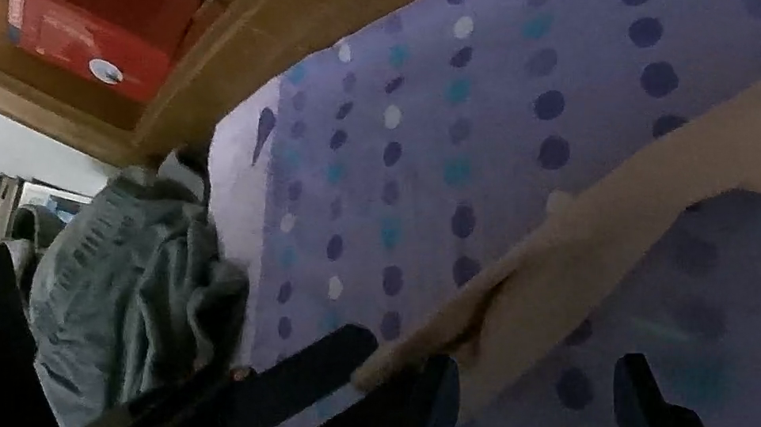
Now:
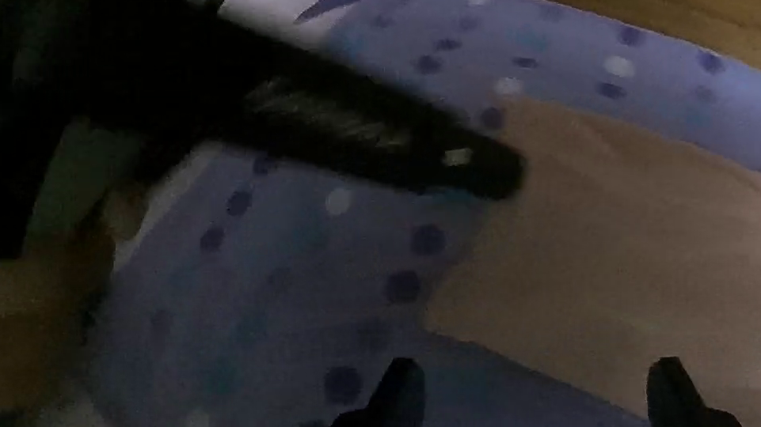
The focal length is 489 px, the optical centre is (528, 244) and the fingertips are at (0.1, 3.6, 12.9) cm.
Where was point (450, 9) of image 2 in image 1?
[333, 78]
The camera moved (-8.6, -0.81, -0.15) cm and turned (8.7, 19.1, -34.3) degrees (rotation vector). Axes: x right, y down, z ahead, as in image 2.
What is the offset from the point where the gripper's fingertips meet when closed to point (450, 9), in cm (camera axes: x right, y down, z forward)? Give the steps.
Same point in image 1: (333, 78)
Lens distortion: noticeable, but triangulation still works here
Corrected for the turn = (333, 78) rotated by (-8.7, -19.1, 34.3) degrees = (270, -4)
Shift in x = 270 - 450 = -180 px
Pixels from centre = 270 - 528 = -258 px
Depth = (focal length * move right - pixels from centre * move ahead) / shift = (489 * (-8.6) - (-258) * (-0.15)) / (-180) = (-4205.4 - 38.7) / (-180) = -4244.1 / (-180) = 23.6 cm
Right of the camera: about -4.1 cm
Down from the camera: about -12.5 cm
From the fingertips = (right, down, depth) - fingertips = (-4.1, -12.5, 23.6) - (0.1, 3.6, 12.9) = (-4.2, -16.1, 10.7) cm
Between the fingers? no
